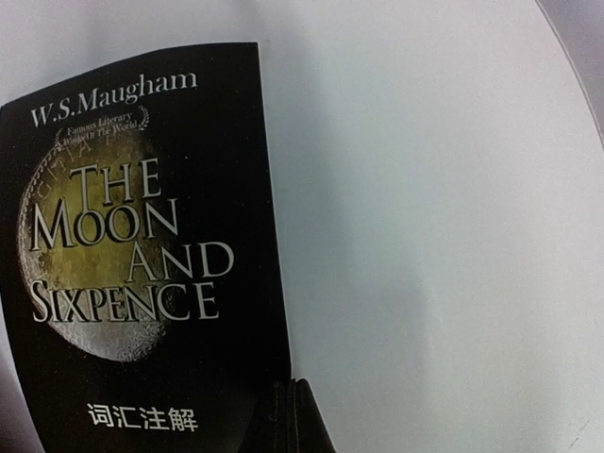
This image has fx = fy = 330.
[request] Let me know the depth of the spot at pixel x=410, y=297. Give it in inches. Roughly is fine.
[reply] The spot at pixel x=410, y=297 sits about 4 in away.
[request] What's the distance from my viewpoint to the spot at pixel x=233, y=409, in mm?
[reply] Depth: 89 mm.
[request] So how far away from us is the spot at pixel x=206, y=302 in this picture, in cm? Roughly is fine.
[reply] 9 cm, roughly.
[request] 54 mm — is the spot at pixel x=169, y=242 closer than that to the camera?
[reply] No.
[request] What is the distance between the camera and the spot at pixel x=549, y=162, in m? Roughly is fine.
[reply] 0.10 m.
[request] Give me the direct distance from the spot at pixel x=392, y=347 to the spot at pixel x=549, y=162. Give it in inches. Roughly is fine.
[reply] Best guess: 4 in.
